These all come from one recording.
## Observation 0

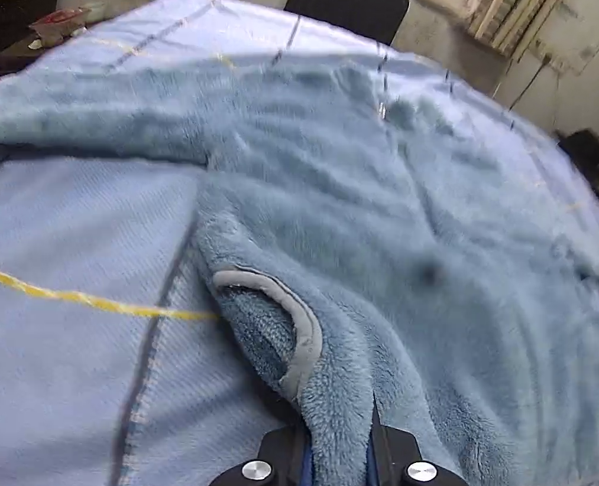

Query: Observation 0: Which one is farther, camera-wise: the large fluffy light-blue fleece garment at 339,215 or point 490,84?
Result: point 490,84
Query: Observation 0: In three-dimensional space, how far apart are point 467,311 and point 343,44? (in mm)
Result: 543 millimeters
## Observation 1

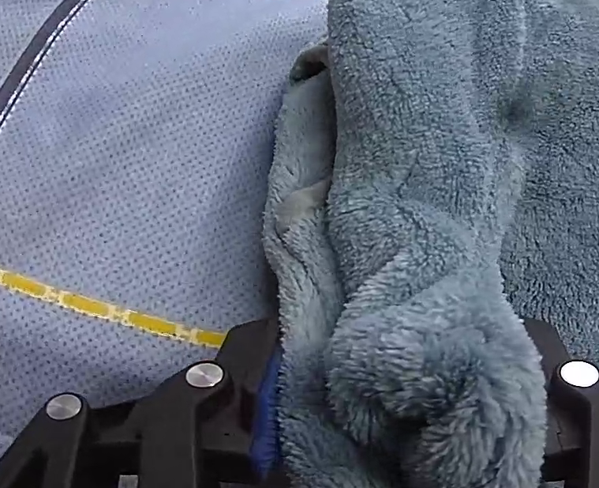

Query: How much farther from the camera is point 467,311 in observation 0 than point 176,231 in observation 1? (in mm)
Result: 27 millimeters
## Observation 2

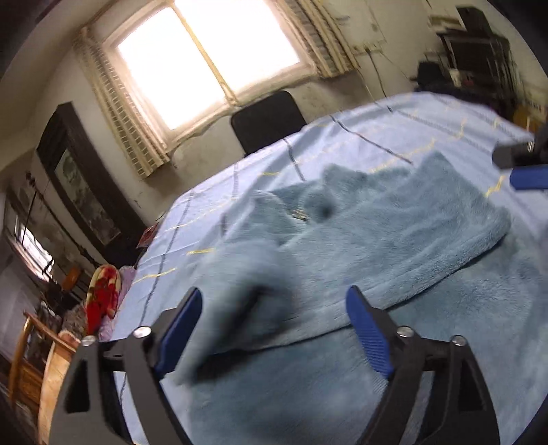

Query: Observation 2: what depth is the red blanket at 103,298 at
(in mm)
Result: 935 millimeters
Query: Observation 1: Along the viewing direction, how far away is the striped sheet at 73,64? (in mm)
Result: 146 millimeters
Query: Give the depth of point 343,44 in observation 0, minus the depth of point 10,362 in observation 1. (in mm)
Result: 446 millimeters
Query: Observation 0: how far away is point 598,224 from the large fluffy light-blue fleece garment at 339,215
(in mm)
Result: 570 millimeters
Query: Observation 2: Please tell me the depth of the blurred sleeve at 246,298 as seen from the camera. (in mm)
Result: 147 millimeters
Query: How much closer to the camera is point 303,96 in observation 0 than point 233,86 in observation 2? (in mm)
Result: 728 millimeters
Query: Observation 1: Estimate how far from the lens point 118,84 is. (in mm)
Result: 151 millimeters
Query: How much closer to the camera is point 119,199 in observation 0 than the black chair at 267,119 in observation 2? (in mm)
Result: 934 millimeters
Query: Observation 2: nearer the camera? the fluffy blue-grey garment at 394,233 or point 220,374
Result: point 220,374
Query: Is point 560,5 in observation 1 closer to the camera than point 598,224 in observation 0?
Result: yes
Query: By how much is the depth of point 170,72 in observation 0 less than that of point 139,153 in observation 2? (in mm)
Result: 725 millimeters
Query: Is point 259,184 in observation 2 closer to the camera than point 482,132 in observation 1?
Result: no
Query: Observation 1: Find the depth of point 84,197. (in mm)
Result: 135 millimeters
